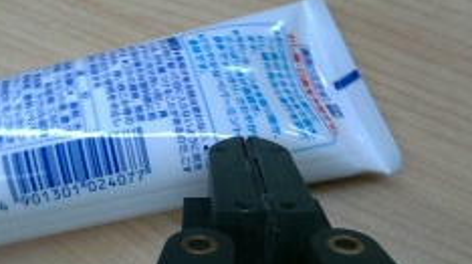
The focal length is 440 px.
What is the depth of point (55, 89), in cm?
11.9
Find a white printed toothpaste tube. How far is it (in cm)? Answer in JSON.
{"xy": [55, 150], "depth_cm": 11.1}
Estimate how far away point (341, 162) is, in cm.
11.9
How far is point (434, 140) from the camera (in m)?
0.126
